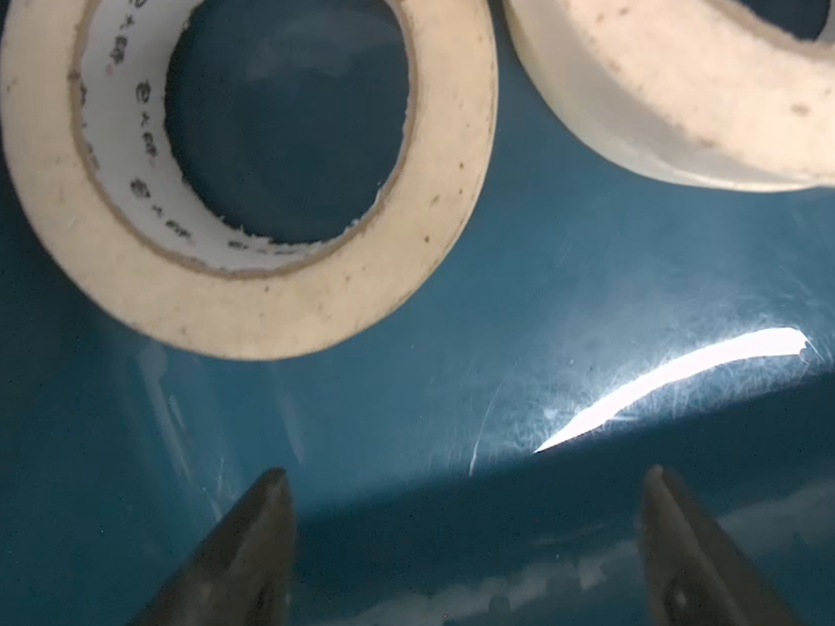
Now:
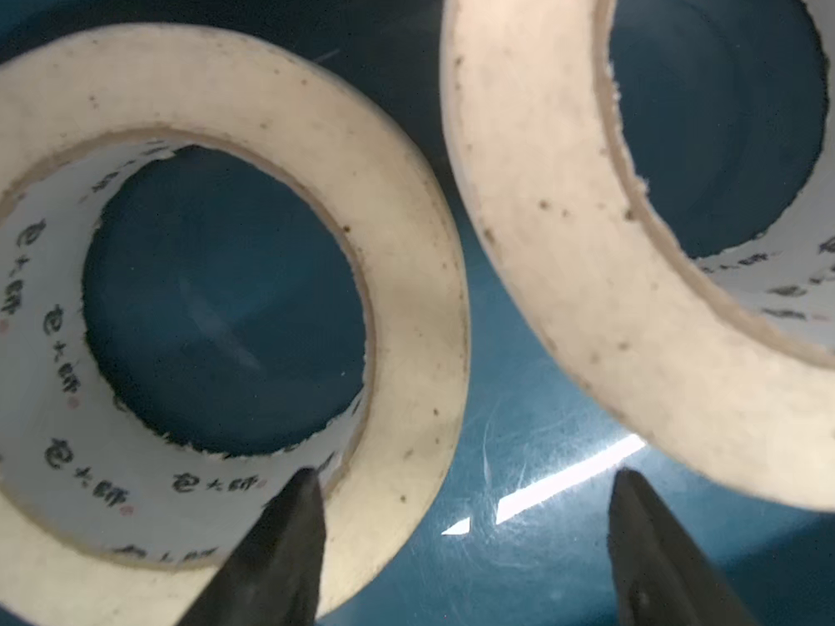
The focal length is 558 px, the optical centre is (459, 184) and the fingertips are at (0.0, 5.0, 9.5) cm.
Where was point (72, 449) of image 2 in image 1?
[149, 191]
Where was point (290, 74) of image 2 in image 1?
out of view
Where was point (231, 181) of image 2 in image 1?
[296, 14]
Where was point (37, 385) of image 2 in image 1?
[127, 135]
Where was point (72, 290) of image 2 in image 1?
[160, 76]
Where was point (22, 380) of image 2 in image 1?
[117, 124]
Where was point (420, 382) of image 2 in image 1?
[451, 137]
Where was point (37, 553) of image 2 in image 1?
[119, 249]
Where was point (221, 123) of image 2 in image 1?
out of view
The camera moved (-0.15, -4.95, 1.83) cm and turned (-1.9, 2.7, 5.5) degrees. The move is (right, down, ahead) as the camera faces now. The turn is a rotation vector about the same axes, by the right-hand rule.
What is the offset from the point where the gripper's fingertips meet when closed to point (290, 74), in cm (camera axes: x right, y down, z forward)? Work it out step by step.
Match in image 1: out of view, so can't triangulate
Estimated depth: about 10.3 cm
Right of the camera = (x - centre x) * depth / focal length = (290 - 459) * 10.3 / 558 = -3.1 cm
Down from the camera = (y - centre y) * depth / focal length = (74 - 184) * 10.3 / 558 = -2.0 cm
From the fingertips = (right, down, depth) - fingertips = (-3.1, -2.0, 10.3) - (0.0, 5.0, 9.5) = (-3.1, -7.0, 0.8) cm
Between the fingers? no
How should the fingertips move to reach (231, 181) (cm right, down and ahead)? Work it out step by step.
Match in image 1: (296, 14)
Lens distortion: small
Corrected for the turn = (296, 14) rotated by (1.9, -2.7, -5.5) degrees = (248, 9)
Parallax in y = 9 - 181 = -172 px
Pixels from centre = 9 - 184 = -175 px
Depth = (focal length * move down - pixels from centre * move ahead) / parallax = (558 * (-4.95) - (-175) * 1.83) / (-172) = (-2762.1 - (-320.25)) / (-172) = -2441.85 / (-172) = 14.2 cm
Right of the camera = (x - centre x) * depth / focal length = (231 - 459) * 14.2 / 558 = -5.8 cm
Down from the camera = (y - centre y) * depth / focal length = (181 - 184) * 14.2 / 558 = -0.1 cm
From the fingertips = (right, down, depth) - fingertips = (-5.8, -0.1, 14.2) - (0.0, 5.0, 9.5) = (-5.8, -5.1, 4.7) cm
Between the fingers? no
